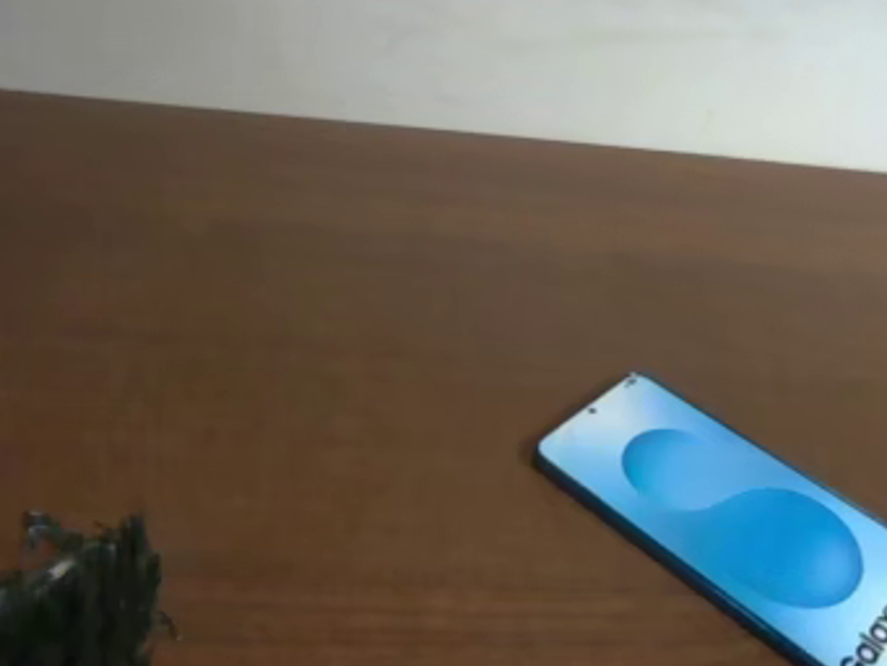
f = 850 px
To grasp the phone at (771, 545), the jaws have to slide right.
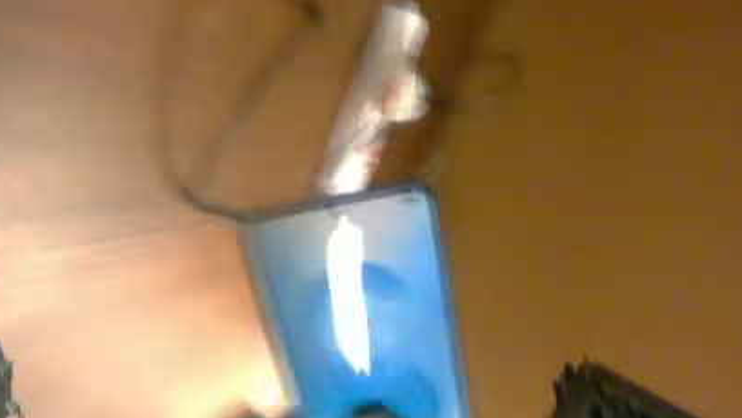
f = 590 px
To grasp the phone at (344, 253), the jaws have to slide right.
